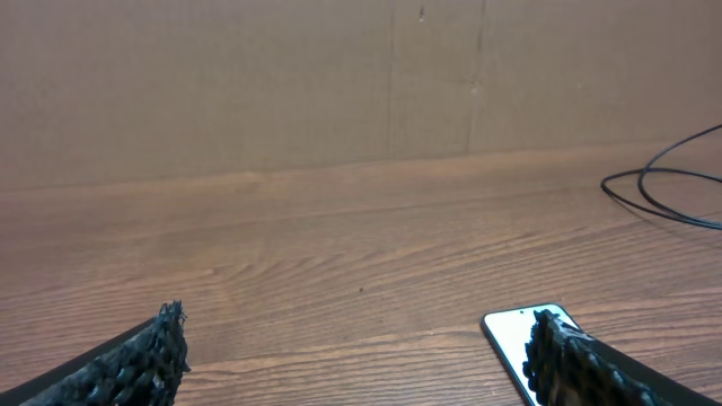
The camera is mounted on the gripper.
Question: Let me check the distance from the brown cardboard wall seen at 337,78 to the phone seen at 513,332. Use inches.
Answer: roughly 17.2in

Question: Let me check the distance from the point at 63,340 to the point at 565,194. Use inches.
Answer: roughly 23.8in

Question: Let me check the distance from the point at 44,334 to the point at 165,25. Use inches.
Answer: roughly 16.0in

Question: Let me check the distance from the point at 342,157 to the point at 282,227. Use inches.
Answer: roughly 8.4in

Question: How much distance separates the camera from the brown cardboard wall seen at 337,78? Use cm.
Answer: I'd say 57.3cm.

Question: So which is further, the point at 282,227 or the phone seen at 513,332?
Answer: The point at 282,227.

